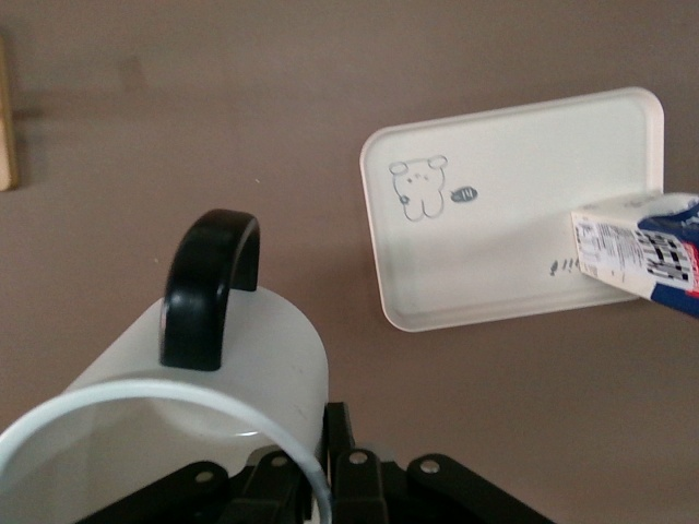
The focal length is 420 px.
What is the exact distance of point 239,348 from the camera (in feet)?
0.423

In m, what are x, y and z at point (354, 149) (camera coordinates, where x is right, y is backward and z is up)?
(0.002, -0.439, 0.122)

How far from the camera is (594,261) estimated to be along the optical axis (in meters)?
0.428

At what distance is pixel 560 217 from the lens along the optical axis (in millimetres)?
450

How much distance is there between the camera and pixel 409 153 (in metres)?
0.437

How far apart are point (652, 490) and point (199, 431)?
600 mm

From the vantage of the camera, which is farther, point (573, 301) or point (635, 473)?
point (635, 473)

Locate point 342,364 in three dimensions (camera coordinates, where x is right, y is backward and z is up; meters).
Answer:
(-0.012, -0.492, -0.113)

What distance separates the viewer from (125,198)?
0.451 m

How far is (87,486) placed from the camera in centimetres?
14.8

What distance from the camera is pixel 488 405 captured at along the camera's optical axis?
0.502 metres

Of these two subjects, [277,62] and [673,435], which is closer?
[277,62]

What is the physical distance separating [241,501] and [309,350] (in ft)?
0.216

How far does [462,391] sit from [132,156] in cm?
45.0

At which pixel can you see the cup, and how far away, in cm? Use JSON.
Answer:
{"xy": [206, 381], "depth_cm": 11.2}

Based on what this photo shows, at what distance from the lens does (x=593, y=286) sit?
46.7 cm

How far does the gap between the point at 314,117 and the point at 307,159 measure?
0.043 meters

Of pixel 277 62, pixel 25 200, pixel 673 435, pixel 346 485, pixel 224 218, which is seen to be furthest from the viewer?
pixel 673 435
